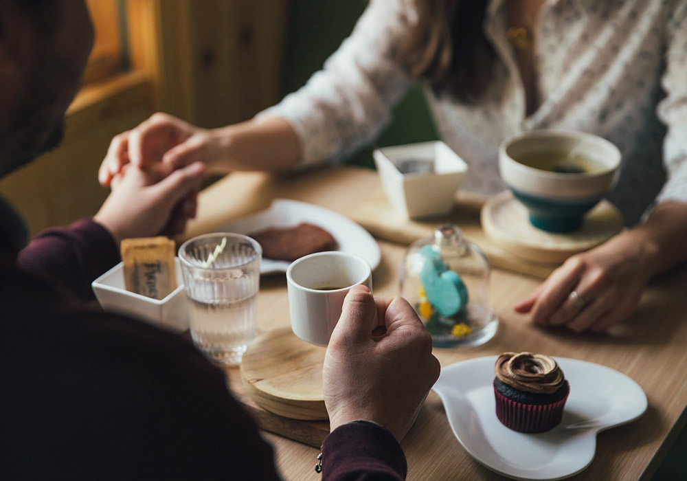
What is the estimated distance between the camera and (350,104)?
5.23 feet

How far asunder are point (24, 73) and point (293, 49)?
2.29 metres

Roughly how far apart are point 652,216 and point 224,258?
71cm

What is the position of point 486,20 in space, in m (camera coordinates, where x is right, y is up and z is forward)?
(0.30, 0.46, 1.50)

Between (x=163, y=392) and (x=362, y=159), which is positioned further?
(x=362, y=159)

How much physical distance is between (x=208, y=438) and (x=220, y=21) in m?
2.13

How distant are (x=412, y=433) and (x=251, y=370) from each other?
8.4 inches

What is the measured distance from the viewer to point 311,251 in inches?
45.4

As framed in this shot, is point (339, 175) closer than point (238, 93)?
Yes

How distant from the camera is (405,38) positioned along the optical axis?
1.56 metres

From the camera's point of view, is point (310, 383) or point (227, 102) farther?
point (227, 102)

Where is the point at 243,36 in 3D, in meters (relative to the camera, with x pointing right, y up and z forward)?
(-0.36, 0.74, 2.58)

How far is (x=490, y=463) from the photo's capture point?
2.51 feet

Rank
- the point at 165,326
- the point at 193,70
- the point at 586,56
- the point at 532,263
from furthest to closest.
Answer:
the point at 193,70
the point at 586,56
the point at 532,263
the point at 165,326

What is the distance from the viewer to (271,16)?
264 centimetres

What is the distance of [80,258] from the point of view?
1.06 meters

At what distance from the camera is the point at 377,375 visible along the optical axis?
0.72 meters

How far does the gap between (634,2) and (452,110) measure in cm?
47

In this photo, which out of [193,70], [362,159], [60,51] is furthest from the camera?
[362,159]

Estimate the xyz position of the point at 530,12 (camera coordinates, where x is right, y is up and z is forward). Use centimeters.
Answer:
(41, 50, 155)

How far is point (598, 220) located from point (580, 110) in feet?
1.30

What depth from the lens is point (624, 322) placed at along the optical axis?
1.05 meters

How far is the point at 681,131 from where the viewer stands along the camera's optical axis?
4.20ft
